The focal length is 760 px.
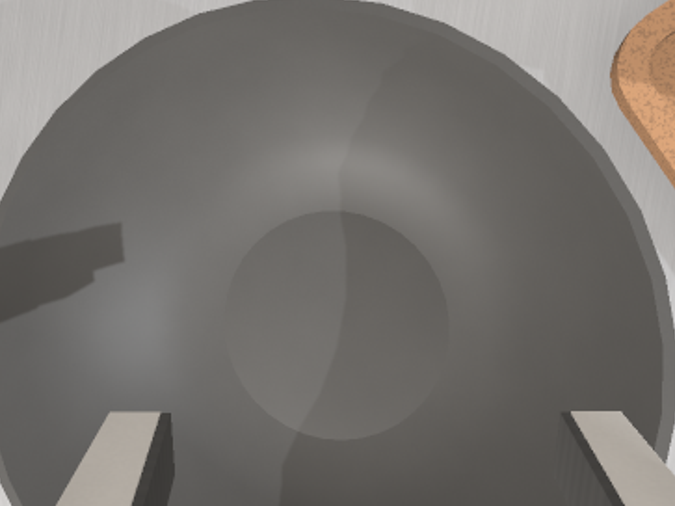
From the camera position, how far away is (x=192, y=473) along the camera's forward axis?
24.3 centimetres

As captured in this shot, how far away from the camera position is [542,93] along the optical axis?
174 millimetres

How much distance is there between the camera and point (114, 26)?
0.846 feet

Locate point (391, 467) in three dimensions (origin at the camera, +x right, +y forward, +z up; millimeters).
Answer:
(17, 242, -67)

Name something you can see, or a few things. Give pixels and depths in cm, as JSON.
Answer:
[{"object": "bowl", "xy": [324, 309], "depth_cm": 24.6}]

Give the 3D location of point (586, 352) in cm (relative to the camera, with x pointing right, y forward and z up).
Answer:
(6.5, 20.4, -2.6)

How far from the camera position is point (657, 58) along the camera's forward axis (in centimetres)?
22.2

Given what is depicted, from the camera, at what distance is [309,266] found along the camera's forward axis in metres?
0.246

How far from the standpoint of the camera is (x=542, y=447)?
0.705ft

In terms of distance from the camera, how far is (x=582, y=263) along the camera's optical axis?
0.656ft

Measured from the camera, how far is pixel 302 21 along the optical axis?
190 mm
